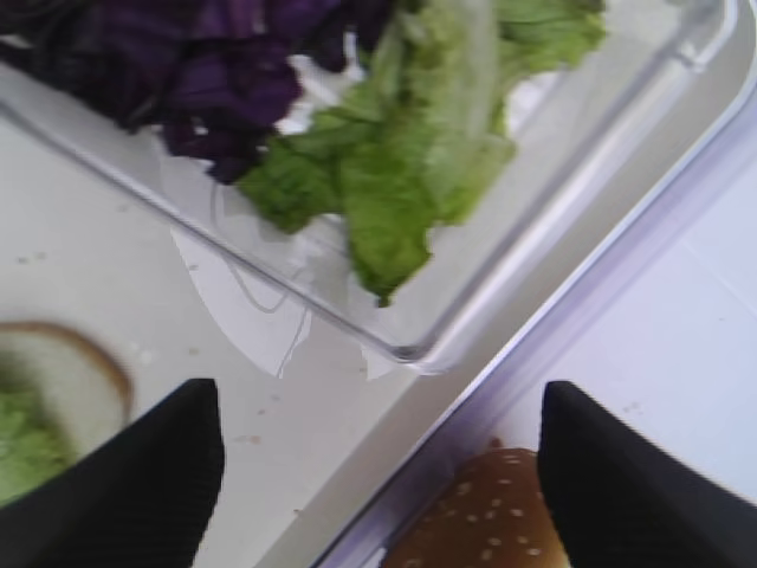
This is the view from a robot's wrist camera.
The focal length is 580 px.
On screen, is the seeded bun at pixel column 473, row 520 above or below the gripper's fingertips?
Below

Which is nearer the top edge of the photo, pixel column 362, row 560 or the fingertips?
The fingertips

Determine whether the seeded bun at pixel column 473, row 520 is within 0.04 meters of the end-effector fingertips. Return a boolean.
False

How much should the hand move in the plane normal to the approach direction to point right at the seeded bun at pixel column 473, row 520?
Right: 0.030 meters; down: 0.071 meters

